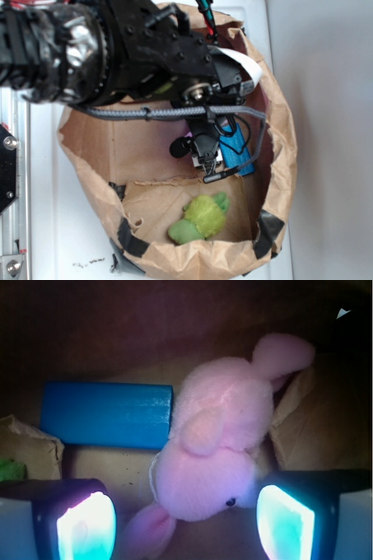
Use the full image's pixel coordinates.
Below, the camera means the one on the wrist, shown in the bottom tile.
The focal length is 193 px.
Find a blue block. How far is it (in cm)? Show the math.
Location: (108, 414)
Edge pixels: (104, 446), (108, 383)
Apparent size = √((108 - 104)² + (446 - 383)²) = 63 px
Real size ≈ 2.7 cm
Depth = focal length × real size / apparent size = 193 × 2.7 / 63 = 8.3 cm
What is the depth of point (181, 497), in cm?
6.0
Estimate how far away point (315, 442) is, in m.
0.08
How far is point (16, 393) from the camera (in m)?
0.09
